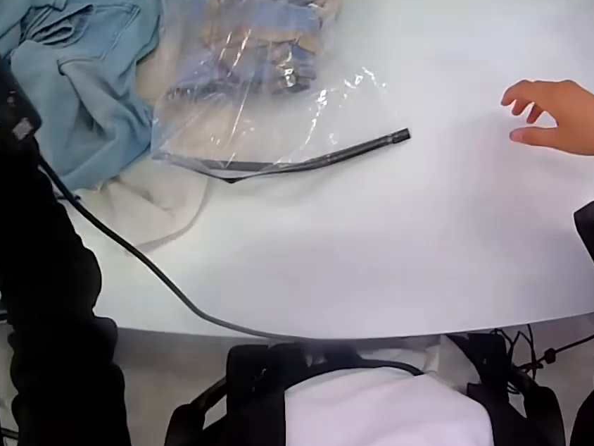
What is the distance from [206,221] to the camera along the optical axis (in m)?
0.43

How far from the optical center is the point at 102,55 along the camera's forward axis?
398 millimetres

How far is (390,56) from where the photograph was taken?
17.56 inches

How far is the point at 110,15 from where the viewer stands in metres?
0.44

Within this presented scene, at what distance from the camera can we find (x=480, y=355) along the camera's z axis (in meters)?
0.56

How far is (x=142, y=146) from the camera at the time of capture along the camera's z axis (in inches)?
16.48

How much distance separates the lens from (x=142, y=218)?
1.441 ft

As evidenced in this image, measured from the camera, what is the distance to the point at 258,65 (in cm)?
39.0

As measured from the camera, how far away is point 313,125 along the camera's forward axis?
437 mm
